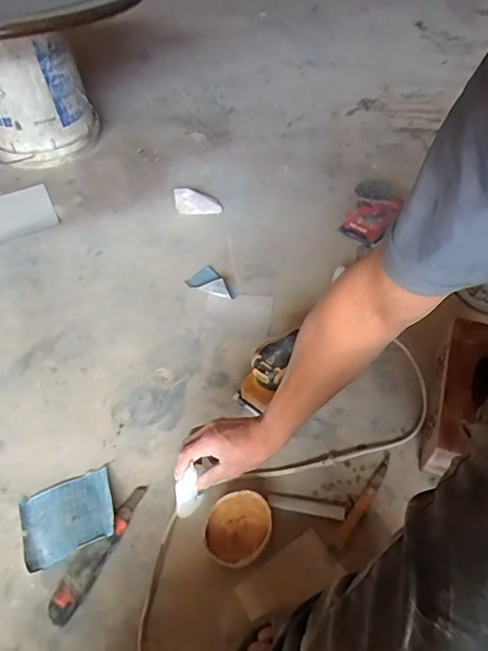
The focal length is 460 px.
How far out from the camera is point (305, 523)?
25.89 inches

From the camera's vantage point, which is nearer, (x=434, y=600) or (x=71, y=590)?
(x=434, y=600)

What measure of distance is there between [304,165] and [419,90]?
585 mm

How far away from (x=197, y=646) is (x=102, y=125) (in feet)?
4.534

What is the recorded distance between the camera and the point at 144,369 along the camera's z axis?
2.823ft

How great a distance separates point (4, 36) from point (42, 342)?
0.634 m

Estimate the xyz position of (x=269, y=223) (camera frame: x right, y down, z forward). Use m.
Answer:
(0.067, -0.263, 1.172)

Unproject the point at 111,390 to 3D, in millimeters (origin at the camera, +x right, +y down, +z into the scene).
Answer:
(-243, 119, 837)

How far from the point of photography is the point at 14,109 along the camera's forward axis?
1.160 metres

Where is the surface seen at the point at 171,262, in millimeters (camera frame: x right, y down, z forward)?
(-166, -144, 1046)

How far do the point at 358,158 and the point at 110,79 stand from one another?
32.94 inches

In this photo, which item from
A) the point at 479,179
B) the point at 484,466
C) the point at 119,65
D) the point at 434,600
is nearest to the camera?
the point at 434,600

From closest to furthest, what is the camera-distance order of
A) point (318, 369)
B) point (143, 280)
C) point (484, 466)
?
point (484, 466) → point (318, 369) → point (143, 280)

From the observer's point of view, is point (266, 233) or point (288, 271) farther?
point (266, 233)

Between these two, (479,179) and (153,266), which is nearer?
(479,179)

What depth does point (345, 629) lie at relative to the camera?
205 millimetres

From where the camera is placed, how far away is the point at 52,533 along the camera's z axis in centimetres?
66.4

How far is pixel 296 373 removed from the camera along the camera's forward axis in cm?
50.7

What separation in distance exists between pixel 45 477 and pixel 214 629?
34.8 centimetres

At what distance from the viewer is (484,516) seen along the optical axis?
25.8 centimetres

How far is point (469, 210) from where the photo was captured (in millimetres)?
279

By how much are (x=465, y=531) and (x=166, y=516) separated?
519 millimetres

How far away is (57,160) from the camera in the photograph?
50.72 inches
